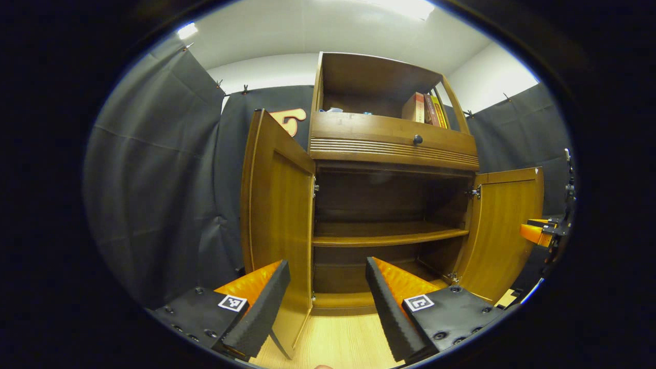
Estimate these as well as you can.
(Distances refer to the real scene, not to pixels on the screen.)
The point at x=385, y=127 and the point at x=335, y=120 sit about 0.133 metres from each other.
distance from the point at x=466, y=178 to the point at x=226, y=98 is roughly 1.488 metres
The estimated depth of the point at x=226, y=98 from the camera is 0.883 metres.
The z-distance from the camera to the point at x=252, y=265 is 0.115 metres.
